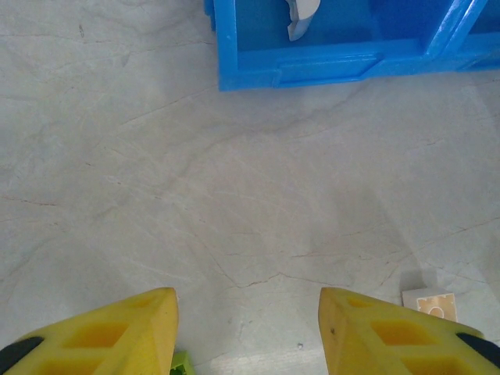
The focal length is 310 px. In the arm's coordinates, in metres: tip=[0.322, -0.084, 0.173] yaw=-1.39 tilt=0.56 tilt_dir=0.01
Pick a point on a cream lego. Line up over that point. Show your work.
Cream lego: at (430, 301)
Spot straight below the gripper: (225, 251)
Error right in the picture ≈ 0.160 m
Error up in the picture ≈ -0.038 m
Picture right, in the arm's axes = (cos(yaw), sin(yaw)) = (cos(-1.39), sin(-1.39)) = (0.180, -0.984)
Picture up, in the arm's axes = (-sin(yaw), cos(yaw)) = (0.984, 0.180)
Move = error right × picture right + error up × picture up = 0.160 × (0.180, -0.984) + (-0.038) × (0.984, 0.180) = (-0.009, -0.164) m
Target = tip + move = (0.322, -0.084) + (-0.009, -0.164) = (0.313, -0.248) m
Length of the move = √((-0.009)² + (-0.164)²) = 0.164 m
Lined up before the move (within 0.02 m)? 0.164 ≥ 0.02, so no
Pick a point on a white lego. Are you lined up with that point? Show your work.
White lego: at (301, 19)
Spot straight below the gripper: (225, 251)
Error right in the picture ≈ 0.053 m
Error up in the picture ≈ 0.173 m
Picture right, in the arm's axes = (cos(yaw), sin(yaw)) = (cos(-1.39), sin(-1.39)) = (0.180, -0.984)
Picture up, in the arm's axes = (-sin(yaw), cos(yaw)) = (0.984, 0.180)
Move = error right × picture right + error up × picture up = 0.053 × (0.180, -0.984) + 0.173 × (0.984, 0.180) = (0.180, -0.021) m
Target = tip + move = (0.322, -0.084) + (0.180, -0.021) = (0.502, -0.105) m
Length of the move = √(0.180² + (-0.021)²) = 0.181 m
Lined up (within 0.02 m)? 0.181 ≥ 0.02, so no
